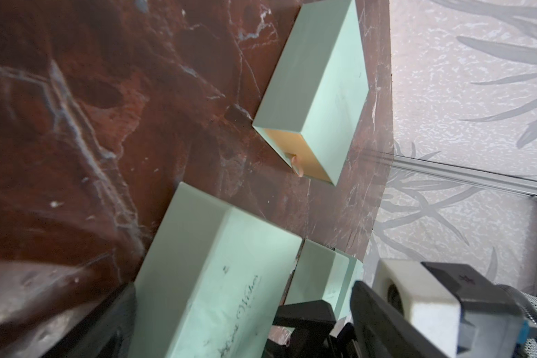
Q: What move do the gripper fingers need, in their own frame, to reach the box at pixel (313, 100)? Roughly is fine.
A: 40 millimetres right, then 58 millimetres up, then 69 millimetres forward
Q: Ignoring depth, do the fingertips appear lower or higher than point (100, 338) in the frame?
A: higher
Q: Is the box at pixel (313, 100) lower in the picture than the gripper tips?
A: no
